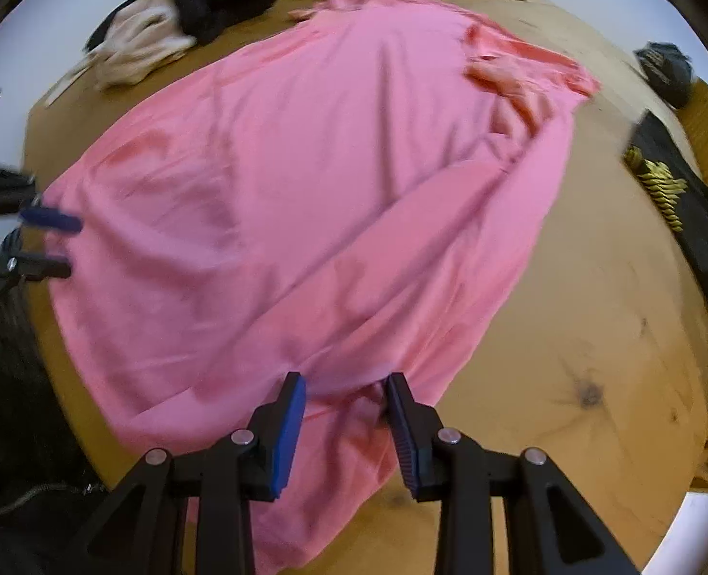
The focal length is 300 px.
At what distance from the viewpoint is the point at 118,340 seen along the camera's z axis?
136 mm

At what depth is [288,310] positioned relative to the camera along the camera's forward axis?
0.466 ft

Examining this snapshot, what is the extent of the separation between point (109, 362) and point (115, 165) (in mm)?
162

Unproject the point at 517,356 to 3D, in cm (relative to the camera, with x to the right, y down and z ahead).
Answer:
(9.7, 3.9, 15.3)

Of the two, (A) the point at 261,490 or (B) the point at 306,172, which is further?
(B) the point at 306,172

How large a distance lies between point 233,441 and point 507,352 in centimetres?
15.0

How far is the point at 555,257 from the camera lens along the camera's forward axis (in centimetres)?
17.4

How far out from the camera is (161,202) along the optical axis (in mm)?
164

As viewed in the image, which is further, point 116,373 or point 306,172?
point 306,172

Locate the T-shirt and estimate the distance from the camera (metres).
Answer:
(293, 185), 0.176 metres

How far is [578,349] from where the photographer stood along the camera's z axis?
154 millimetres

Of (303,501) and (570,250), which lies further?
(570,250)

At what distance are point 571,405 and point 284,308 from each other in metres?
0.187

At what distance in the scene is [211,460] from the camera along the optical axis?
0.207 feet

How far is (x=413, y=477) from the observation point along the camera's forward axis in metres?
0.067

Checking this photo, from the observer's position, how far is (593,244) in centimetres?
18.0

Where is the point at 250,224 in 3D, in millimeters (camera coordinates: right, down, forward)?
(-60, -37, 164)

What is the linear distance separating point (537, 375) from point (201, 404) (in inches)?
7.43
